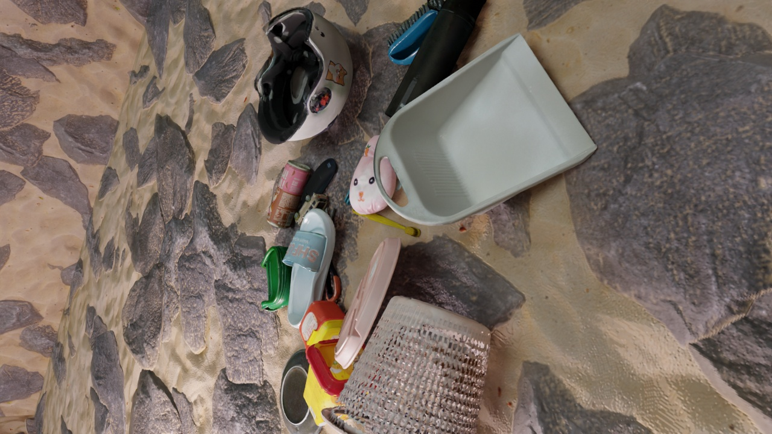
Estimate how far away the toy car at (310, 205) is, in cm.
117.3
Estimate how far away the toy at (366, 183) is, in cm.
102.7
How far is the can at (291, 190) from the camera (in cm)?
123.7
